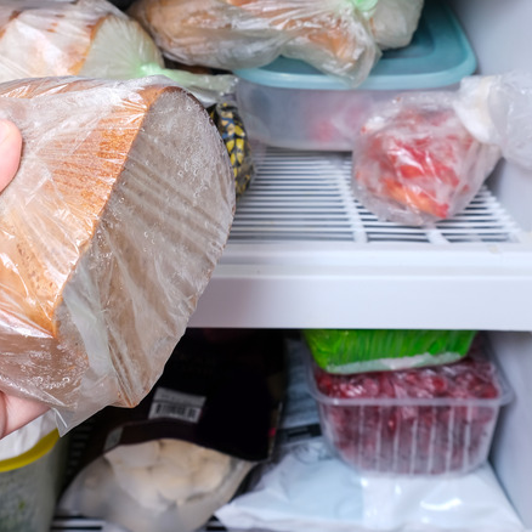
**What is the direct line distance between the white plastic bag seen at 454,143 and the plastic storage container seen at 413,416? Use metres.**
0.191

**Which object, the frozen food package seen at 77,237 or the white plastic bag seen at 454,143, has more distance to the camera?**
white plastic bag

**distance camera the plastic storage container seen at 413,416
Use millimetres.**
887

